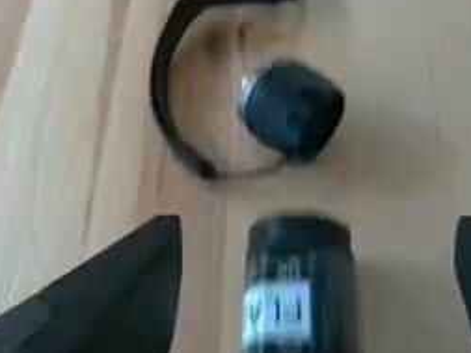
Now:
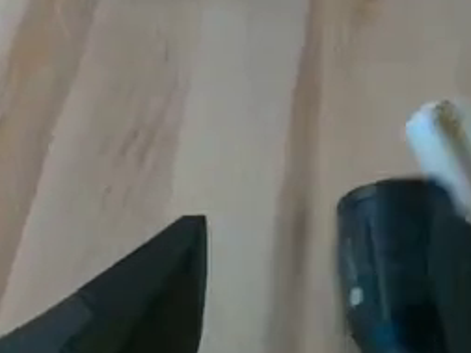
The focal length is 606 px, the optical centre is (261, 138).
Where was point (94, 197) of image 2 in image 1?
out of view
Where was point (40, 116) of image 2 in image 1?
out of view
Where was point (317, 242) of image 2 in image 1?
out of view
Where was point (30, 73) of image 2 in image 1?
hidden
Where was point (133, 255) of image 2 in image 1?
on the gripper
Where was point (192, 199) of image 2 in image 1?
out of view
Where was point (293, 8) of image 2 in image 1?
out of view
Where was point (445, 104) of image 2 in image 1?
out of view
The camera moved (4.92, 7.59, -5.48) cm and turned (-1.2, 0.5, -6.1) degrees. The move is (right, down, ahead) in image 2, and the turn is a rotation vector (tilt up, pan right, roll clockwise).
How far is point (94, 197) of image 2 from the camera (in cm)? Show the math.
Same point in image 1: out of view, so can't triangulate
Depth by eye ≈ 18.9 cm
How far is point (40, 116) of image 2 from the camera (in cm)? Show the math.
Same point in image 1: out of view, so can't triangulate
Depth by eye ≈ 20.8 cm
